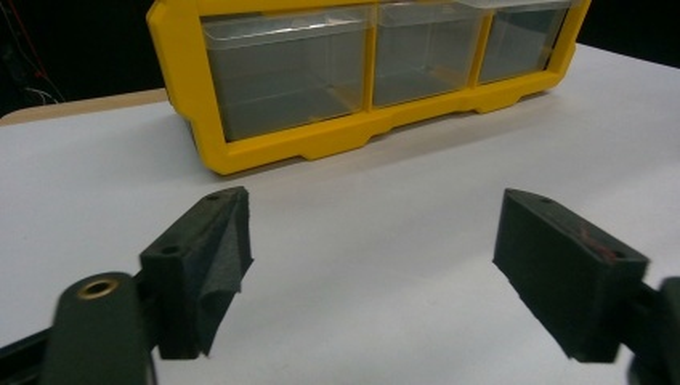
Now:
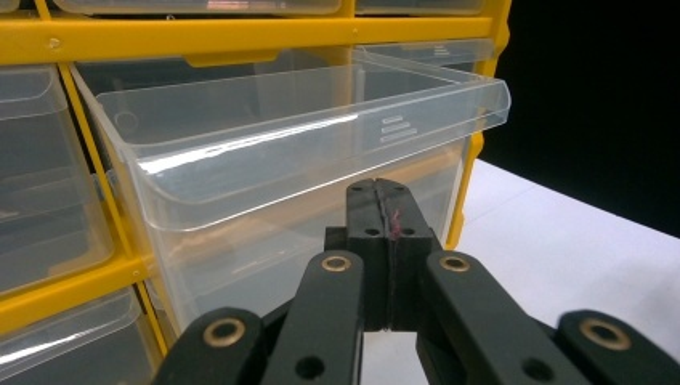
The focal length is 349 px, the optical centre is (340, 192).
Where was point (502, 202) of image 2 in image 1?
[600, 68]
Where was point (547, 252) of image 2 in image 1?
[645, 95]
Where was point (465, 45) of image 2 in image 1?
out of view
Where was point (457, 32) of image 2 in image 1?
out of view
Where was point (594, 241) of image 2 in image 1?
out of view
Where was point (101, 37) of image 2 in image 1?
out of view
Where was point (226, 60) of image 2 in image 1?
out of view
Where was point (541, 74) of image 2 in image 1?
out of view
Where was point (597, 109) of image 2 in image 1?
out of view
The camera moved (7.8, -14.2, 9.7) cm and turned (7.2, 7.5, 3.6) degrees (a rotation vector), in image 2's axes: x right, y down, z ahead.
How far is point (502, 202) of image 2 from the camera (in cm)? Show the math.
In image 1: (600, 68)
Lens distortion: small
Corrected for the turn = (600, 68) rotated by (-7.2, -7.5, -3.6) degrees = (522, 110)
Parallax in y = 110 − 202 = -92 px
Pixels from centre = 110 − 192 = -82 px
Depth = (focal length × move down − pixels from centre × move ahead) ÷ parallax = (349 × (-14.2) − (-82) × 9.7) ÷ (-92) = (-4955.8 − (-795.4)) ÷ (-92) = -4160.4 ÷ (-92) = 45.2 cm
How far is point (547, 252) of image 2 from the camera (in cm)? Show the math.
In image 1: (645, 95)
Lens distortion: small
Corrected for the turn = (645, 95) rotated by (-7.2, -7.5, -3.6) degrees = (561, 132)
Parallax in y = 132 − 252 = -120 px
Pixels from centre = 132 − 192 = -60 px
Depth = (focal length × move down − pixels from centre × move ahead) ÷ parallax = (349 × (-14.2) − (-60) × 9.7) ÷ (-120) = (-4955.8 − (-582)) ÷ (-120) = -4373.8 ÷ (-120) = 36.4 cm
